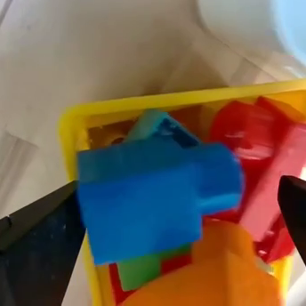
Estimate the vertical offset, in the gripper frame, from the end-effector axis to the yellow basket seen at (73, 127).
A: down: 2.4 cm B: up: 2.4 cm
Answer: B: up: 2.4 cm
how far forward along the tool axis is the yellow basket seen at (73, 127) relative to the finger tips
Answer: 0.5 cm
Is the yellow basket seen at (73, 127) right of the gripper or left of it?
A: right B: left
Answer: B: left
